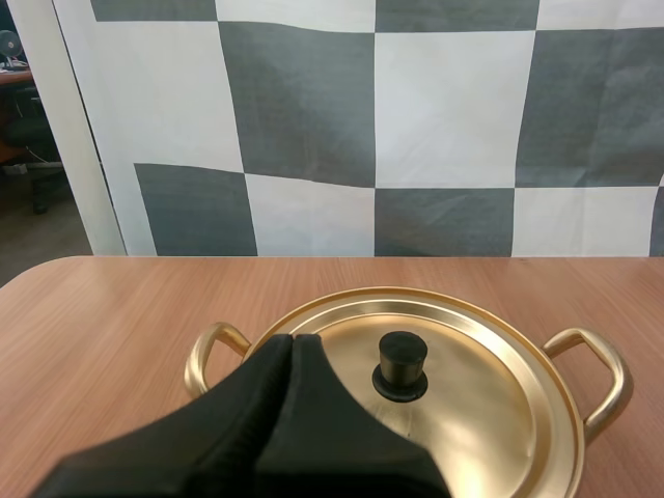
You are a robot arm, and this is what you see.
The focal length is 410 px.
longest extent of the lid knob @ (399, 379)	3.3 centimetres
